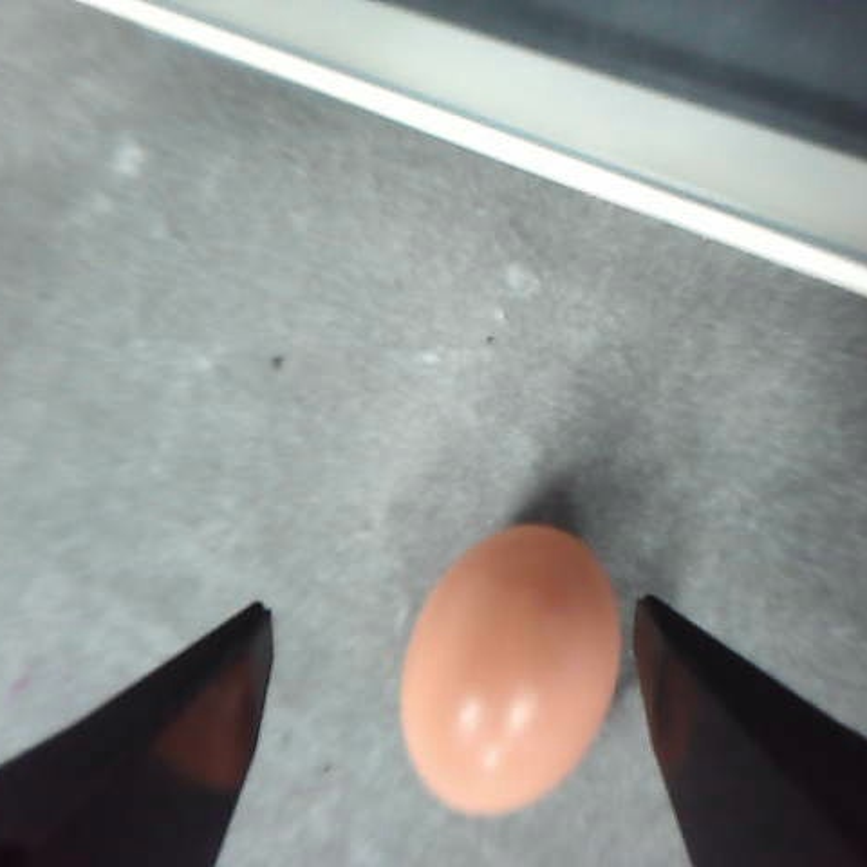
**Does a 2.2in opening suffice to grasp the egg across its width? Write 1 for yes and 0 for no.**
1

